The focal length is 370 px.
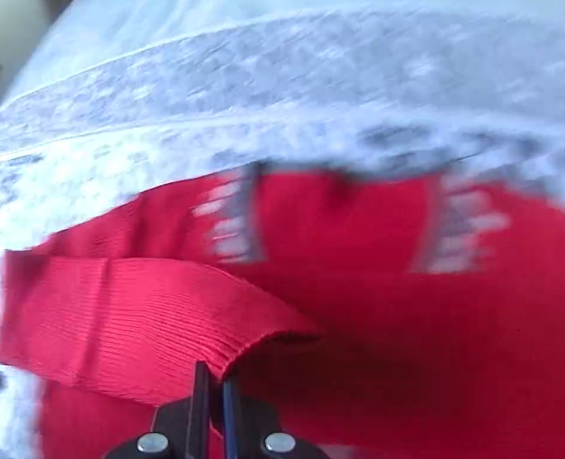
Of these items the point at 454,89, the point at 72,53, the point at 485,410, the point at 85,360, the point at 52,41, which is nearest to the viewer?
the point at 485,410

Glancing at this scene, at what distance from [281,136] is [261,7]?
0.222 m

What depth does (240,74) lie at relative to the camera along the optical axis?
354mm

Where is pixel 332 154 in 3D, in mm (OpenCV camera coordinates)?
(40, -59, 281)

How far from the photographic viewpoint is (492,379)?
0.571 ft

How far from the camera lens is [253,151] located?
30.6 cm

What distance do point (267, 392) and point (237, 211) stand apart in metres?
0.138

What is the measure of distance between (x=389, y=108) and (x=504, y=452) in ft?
0.841

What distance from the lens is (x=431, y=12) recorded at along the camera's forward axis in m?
0.308

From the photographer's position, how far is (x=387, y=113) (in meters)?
0.280

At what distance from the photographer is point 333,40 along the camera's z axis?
1.091ft

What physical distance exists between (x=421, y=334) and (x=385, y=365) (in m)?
0.028

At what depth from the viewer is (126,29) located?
49.9cm

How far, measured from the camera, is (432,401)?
0.180 metres

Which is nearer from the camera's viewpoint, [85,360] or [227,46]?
[85,360]

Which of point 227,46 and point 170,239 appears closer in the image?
point 170,239

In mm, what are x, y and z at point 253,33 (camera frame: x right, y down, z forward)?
(-23, -226, 377)
